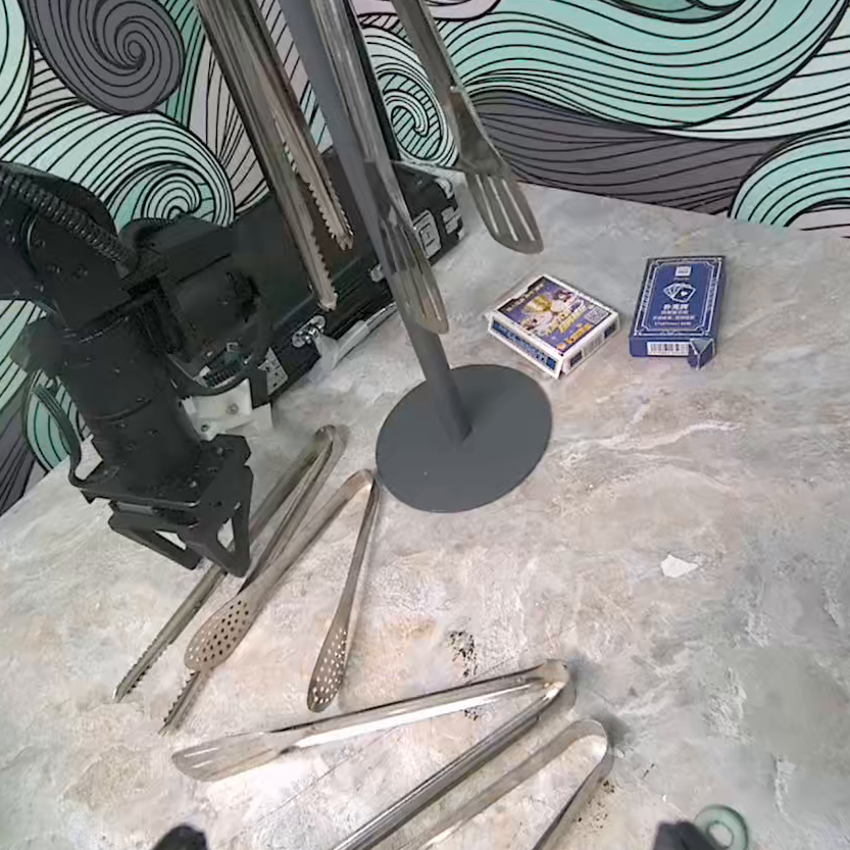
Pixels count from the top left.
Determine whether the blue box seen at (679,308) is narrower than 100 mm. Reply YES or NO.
YES
